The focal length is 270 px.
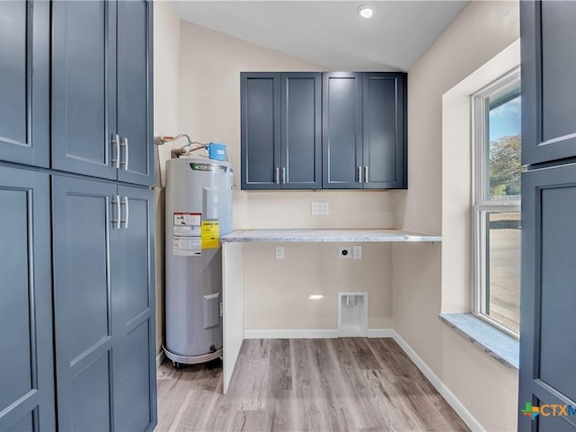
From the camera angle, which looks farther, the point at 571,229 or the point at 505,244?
the point at 505,244

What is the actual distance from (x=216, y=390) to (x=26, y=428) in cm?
131

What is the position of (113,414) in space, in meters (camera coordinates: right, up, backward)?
(-0.68, -0.77, -1.03)

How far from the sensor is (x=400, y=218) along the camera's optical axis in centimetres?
249

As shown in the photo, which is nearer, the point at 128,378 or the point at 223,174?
the point at 128,378

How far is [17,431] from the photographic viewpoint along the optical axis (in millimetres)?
662

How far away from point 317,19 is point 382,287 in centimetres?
235

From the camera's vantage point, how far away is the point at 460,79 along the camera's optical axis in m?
1.63

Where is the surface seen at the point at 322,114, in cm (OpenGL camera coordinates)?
(29, 87, -229)

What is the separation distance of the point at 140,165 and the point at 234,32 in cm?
181

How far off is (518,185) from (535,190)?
87cm

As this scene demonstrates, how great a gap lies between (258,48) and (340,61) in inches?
30.5

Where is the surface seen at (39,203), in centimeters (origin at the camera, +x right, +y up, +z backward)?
(-67, 3, -71)

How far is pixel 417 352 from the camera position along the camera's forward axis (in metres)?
2.13

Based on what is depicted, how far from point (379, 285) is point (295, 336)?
951 mm

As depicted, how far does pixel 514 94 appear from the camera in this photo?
1.47 metres

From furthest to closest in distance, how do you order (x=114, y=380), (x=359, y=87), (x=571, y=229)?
(x=359, y=87)
(x=114, y=380)
(x=571, y=229)

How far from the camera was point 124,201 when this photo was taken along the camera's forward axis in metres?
1.08

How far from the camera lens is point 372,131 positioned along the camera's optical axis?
7.56 ft

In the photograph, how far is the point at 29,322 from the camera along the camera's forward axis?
695mm

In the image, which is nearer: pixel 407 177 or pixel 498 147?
pixel 498 147

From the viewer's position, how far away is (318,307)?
8.51 ft

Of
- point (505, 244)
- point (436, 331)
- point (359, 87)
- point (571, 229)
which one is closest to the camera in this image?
point (571, 229)
